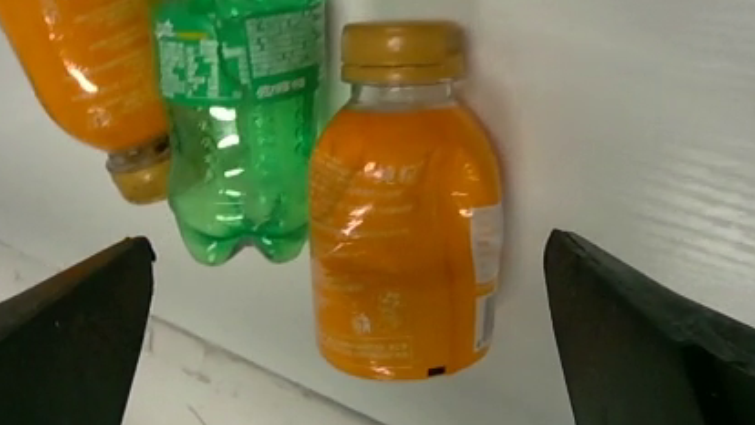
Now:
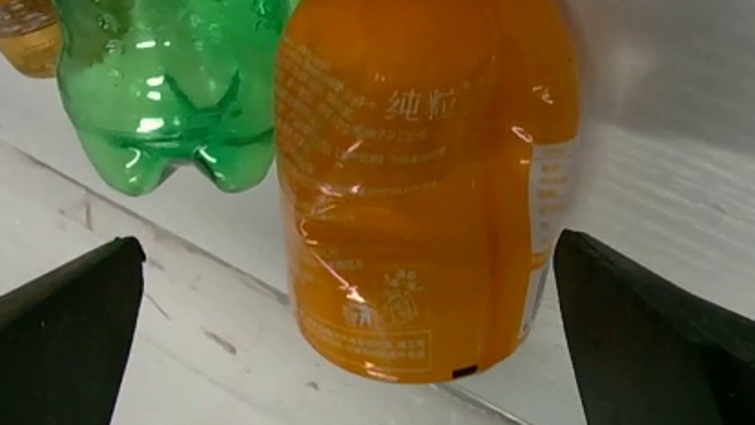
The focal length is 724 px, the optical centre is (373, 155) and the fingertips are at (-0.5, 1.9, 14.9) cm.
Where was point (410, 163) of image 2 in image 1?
[390, 213]
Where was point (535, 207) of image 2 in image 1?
[475, 250]
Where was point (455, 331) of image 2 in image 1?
[427, 337]
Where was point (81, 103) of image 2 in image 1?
[182, 207]
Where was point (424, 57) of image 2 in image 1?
[397, 147]
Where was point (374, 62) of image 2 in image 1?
[368, 153]
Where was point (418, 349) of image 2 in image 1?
[403, 350]
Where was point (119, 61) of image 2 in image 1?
[211, 172]
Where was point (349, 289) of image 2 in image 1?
[355, 306]
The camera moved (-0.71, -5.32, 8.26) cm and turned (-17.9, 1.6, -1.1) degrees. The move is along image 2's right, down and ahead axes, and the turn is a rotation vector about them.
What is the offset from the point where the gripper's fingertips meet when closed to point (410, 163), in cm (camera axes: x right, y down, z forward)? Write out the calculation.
Same point in image 1: (390, 213)
Lens distortion: small
Without the rotation = (390, 213) rotated by (17.9, -1.6, 1.1) degrees = (371, -16)
Parallax in y = -16 - 163 = -179 px
Pixels from centre = -16 - 155 = -171 px
Depth = (focal length · move down - pixels from centre · move ahead) / parallax = (724 · (-5.32) - (-171) · 8.26) / (-179) = (-3851.68 - (-1412.46)) / (-179) = -2439.22 / (-179) = 13.6 cm
Right of the camera = (x - centre x) · depth / focal length = (410 - 373) · 13.6 / 724 = 0.7 cm
Down from the camera = (y - centre y) · depth / focal length = (163 - 155) · 13.6 / 724 = 0.2 cm
Offset = (right, down, depth) - fingertips = (0.7, 0.2, 13.6) - (-0.5, 1.9, 14.9) = (1.2, -1.7, -1.3) cm
Between the fingers? no
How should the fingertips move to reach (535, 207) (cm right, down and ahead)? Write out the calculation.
Same point in image 1: (475, 250)
Lens distortion: small
Without the rotation = (475, 250) rotated by (17.9, -1.6, 1.1) degrees = (455, 24)
Parallax in y = 24 - 207 = -183 px
Pixels from centre = 24 - 155 = -131 px
Depth = (focal length · move down - pixels from centre · move ahead) / parallax = (724 · (-5.32) - (-131) · 8.26) / (-183) = (-3851.68 - (-1082.06)) / (-183) = -2769.62 / (-183) = 15.1 cm
Right of the camera = (x - centre x) · depth / focal length = (535 - 373) · 15.1 / 724 = 3.4 cm
Down from the camera = (y - centre y) · depth / focal length = (207 - 155) · 15.1 / 724 = 1.1 cm
Offset = (right, down, depth) - fingertips = (3.4, 1.1, 15.1) - (-0.5, 1.9, 14.9) = (3.9, -0.8, 0.2) cm
Between the fingers? maybe
